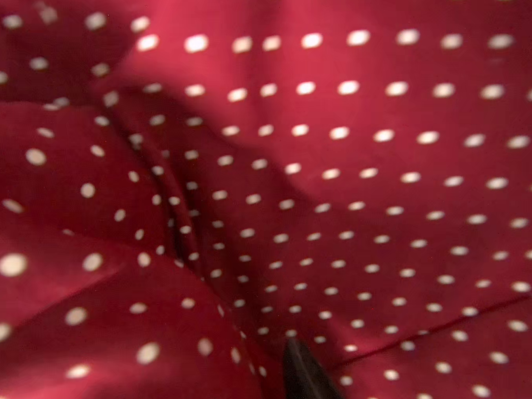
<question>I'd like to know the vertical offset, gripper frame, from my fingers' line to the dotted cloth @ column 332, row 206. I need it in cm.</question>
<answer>4.0 up</answer>
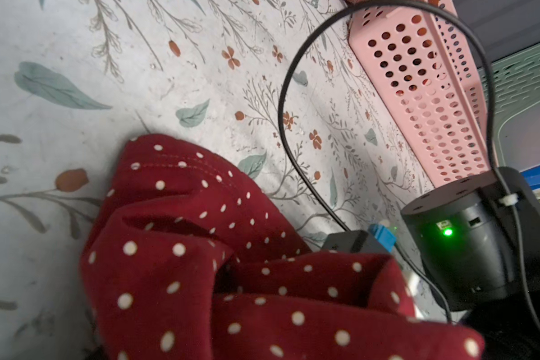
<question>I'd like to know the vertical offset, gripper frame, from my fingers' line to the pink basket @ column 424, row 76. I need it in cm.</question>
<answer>3.6 up</answer>
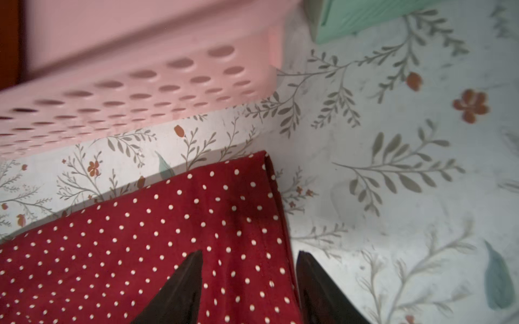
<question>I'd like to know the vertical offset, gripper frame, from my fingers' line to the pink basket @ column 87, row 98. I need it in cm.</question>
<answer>7.6 up</answer>
